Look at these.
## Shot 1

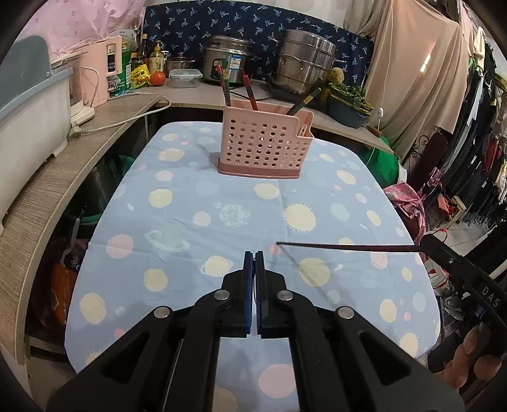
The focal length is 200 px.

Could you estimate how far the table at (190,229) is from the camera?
293 millimetres
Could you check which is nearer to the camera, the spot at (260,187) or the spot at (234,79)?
The spot at (260,187)
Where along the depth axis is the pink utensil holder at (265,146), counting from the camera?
363 millimetres
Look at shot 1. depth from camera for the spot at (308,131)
391 millimetres
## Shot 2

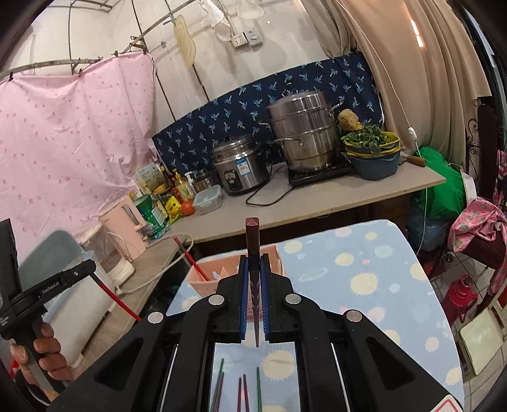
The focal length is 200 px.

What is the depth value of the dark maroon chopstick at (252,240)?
108 millimetres
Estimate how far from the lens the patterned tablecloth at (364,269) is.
382 millimetres
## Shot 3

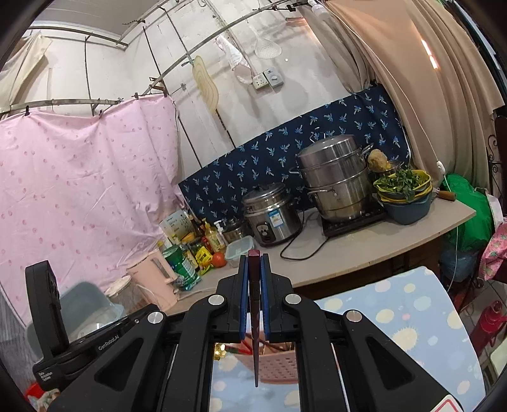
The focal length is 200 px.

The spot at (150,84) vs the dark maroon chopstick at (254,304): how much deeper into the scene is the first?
913 millimetres
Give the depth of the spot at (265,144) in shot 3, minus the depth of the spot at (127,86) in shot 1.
482 millimetres
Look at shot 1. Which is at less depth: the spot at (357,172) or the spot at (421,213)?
The spot at (357,172)
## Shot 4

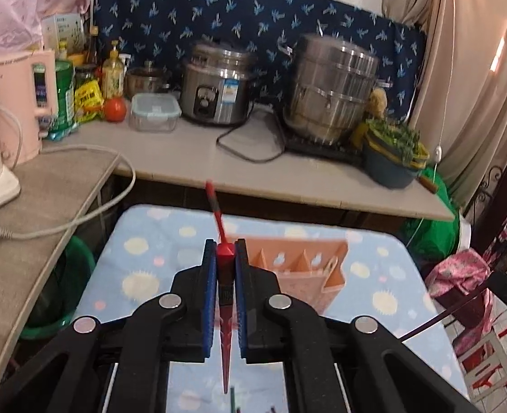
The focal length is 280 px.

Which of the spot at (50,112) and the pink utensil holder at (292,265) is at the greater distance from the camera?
The spot at (50,112)
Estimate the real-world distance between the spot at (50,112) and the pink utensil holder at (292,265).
588 millimetres
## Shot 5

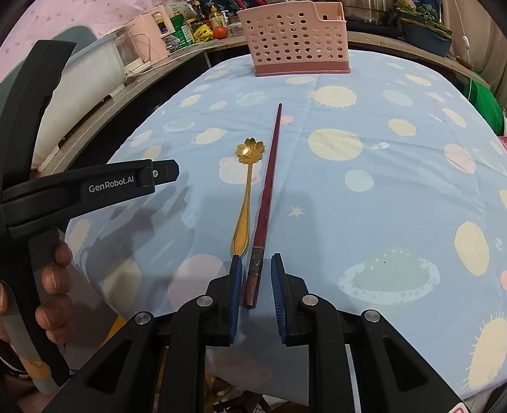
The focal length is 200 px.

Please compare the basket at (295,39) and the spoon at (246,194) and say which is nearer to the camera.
The spoon
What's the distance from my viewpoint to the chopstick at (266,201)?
156 millimetres
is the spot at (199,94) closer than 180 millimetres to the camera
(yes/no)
No
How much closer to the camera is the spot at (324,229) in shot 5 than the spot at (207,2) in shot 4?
703 millimetres
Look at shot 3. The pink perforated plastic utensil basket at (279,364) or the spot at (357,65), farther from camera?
The spot at (357,65)
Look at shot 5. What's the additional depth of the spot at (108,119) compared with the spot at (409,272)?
214 millimetres
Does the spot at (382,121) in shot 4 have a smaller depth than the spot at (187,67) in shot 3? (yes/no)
Yes
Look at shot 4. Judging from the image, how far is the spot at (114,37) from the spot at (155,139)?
606 millimetres
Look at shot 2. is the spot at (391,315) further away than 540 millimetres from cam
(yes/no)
No
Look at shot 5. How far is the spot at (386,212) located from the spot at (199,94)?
376 millimetres
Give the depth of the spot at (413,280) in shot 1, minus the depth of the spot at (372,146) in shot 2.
-253 millimetres
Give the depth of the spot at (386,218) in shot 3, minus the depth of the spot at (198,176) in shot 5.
474 millimetres
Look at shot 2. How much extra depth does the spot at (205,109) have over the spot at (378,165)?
441 millimetres
